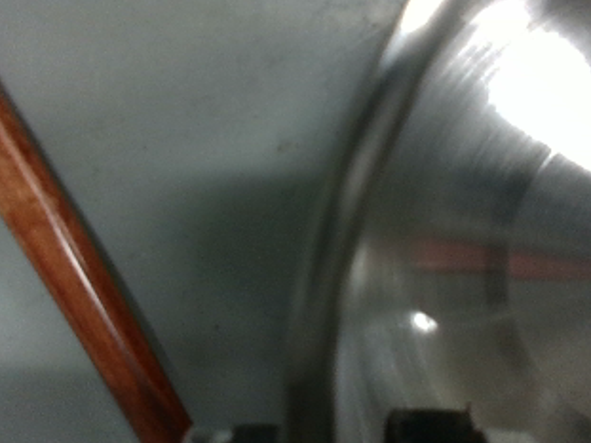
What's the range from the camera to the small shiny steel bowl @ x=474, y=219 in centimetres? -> 10 cm
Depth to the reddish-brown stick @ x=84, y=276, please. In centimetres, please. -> 10 cm
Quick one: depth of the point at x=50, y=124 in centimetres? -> 10 cm
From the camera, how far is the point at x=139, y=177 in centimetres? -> 10 cm
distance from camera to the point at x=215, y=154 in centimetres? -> 10 cm
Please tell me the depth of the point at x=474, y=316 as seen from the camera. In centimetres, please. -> 10 cm
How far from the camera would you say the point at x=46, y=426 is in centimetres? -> 11 cm
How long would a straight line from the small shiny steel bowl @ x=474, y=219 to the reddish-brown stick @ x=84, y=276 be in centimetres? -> 7 cm
